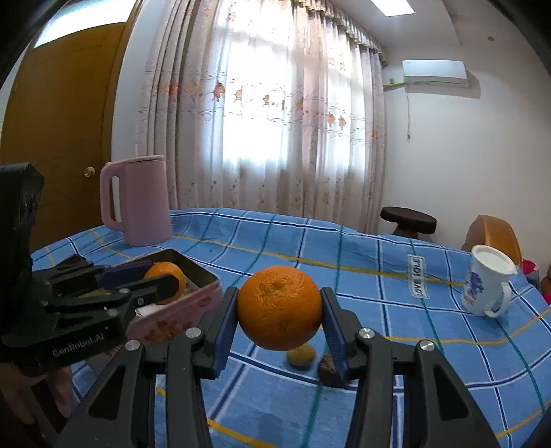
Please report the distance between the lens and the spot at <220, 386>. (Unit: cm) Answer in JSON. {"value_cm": 15.5}
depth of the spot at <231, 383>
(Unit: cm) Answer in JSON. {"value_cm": 16.0}
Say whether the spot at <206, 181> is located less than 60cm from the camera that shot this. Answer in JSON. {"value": false}
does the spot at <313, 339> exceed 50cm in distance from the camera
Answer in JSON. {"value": false}
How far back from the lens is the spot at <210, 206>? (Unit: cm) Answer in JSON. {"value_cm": 116.9}
